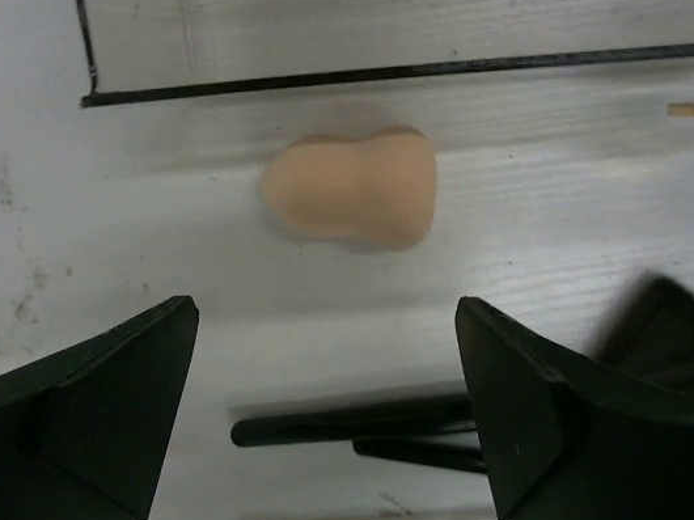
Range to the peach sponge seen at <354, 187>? 150 mm
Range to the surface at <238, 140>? 181 mm
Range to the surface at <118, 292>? 201 mm
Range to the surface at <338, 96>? 174 mm
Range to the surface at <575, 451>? 75 mm
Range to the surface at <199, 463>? 220 mm
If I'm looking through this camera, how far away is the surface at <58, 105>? 183 mm
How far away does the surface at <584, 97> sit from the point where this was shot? 167 mm
